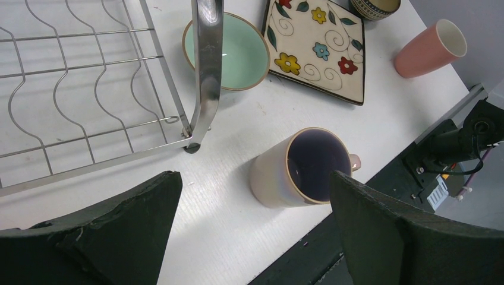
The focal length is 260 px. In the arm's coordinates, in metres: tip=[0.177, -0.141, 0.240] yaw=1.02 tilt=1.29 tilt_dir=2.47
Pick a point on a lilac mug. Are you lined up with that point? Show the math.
Lilac mug: pixel (303, 169)
Going straight down, the gripper lands at: (192, 216)
Offset right in the image ≈ 0.144 m
Offset up in the image ≈ 0.067 m
Image right, in the arm's axes = (cos(yaw), sin(yaw)) = (cos(1.02), sin(1.02)) = (0.523, 0.852)
Image up, in the arm's axes = (-sin(yaw), cos(yaw)) = (-0.852, 0.523)
Move = offset right * image right + offset up * image up = 0.144 * (0.523, 0.852) + 0.067 * (-0.852, 0.523) = (0.018, 0.158) m
New position = tip + move = (0.177, -0.141) + (0.018, 0.158) = (0.195, 0.017) m
Distance to move = sqrt(0.018^2 + 0.158^2) = 0.159 m
Lined up (within 0.02 m)? 0.159 >= 0.02, so no
